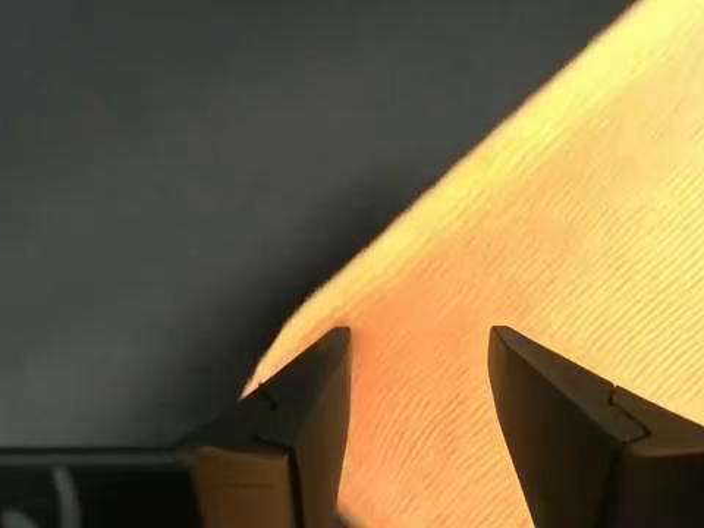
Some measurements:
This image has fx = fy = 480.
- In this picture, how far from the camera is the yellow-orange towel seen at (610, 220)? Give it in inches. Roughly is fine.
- 5 inches.
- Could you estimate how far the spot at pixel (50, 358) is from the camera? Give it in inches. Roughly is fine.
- 5 inches.
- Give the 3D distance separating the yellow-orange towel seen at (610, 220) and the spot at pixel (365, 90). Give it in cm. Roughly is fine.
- 7 centimeters.
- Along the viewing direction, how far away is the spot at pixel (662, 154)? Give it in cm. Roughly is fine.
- 12 centimeters.
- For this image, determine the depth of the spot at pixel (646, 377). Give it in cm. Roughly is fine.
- 12 centimeters.
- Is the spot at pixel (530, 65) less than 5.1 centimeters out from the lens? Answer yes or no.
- No.
